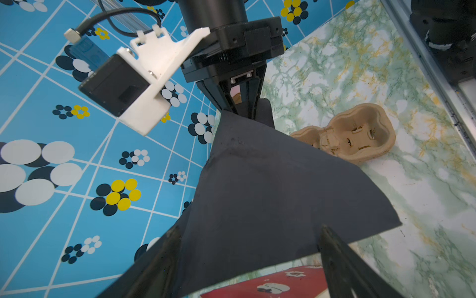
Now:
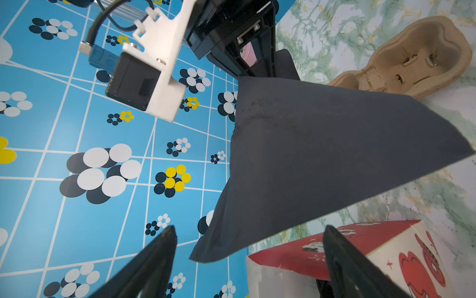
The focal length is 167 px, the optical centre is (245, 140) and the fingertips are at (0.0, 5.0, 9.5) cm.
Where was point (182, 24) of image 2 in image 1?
[185, 51]
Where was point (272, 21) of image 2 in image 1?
[262, 74]
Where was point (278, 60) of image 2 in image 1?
[260, 106]
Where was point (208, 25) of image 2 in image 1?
[207, 59]
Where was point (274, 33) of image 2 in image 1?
[261, 84]
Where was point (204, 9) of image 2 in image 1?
[209, 46]
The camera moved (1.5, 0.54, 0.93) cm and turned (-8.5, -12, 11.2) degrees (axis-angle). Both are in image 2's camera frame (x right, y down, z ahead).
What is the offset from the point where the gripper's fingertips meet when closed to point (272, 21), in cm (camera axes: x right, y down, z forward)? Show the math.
In image 1: (262, 74)
Lens distortion: small, but non-square pixels can throw off triangulation
Depth by eye ≈ 15.5 cm
Right of the camera ≈ 2.5 cm
Down from the camera ≈ -10.3 cm
Offset = (right, down, depth) - fingertips = (2.5, -10.3, 15.5) - (0.0, 5.0, 9.5) = (2.5, -15.3, 6.0) cm
Between the fingers? no
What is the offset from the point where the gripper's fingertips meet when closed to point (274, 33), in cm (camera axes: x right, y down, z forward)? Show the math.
In image 1: (261, 84)
Lens distortion: small, but non-square pixels can throw off triangulation
Depth by eye ≈ 16.0 cm
Right of the camera ≈ 2.7 cm
Down from the camera ≈ -9.5 cm
Offset = (right, down, depth) - fingertips = (2.7, -9.5, 16.0) - (0.0, 5.0, 9.5) = (2.7, -14.5, 6.5) cm
Between the fingers? no
